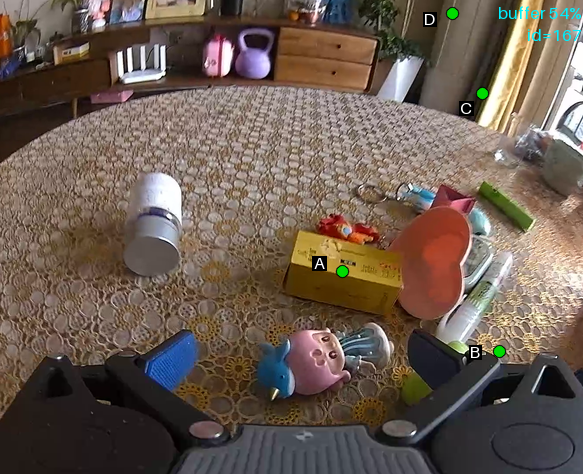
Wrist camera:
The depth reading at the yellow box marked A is 19 centimeters.
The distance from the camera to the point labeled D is 132 centimeters.
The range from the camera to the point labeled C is 144 centimeters.
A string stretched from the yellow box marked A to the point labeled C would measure 179 centimeters.
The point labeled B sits 19 centimeters from the camera.
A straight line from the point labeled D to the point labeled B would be 187 centimeters long.
